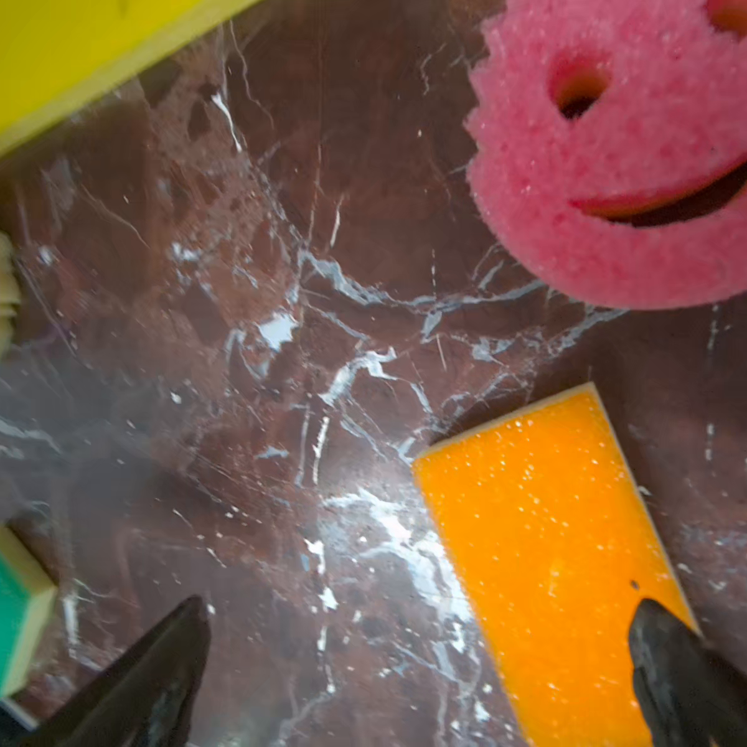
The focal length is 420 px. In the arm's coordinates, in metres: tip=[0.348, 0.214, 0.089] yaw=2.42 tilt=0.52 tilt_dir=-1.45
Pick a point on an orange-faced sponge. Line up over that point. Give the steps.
Orange-faced sponge: pixel (549, 549)
Spot straight below the gripper: (478, 503)
Offset right in the picture ≈ 0.025 m
Offset up in the picture ≈ -0.012 m
Picture right, in the arm's axes = (cos(yaw), sin(yaw)) = (cos(2.42), sin(2.42)) = (-0.751, 0.661)
Picture up, in the arm's axes = (-sin(yaw), cos(yaw)) = (-0.661, -0.751)
Move = offset right * picture right + offset up * picture up = 0.025 * (-0.751, 0.661) + (-0.012) * (-0.661, -0.751) = (-0.011, 0.026) m
Goal = tip + move = (0.348, 0.214) + (-0.011, 0.026) = (0.337, 0.240) m
Length of the move = sqrt((-0.011)^2 + 0.026^2) = 0.028 m
Lined up already (within 0.02 m)? 0.028 >= 0.02, so no
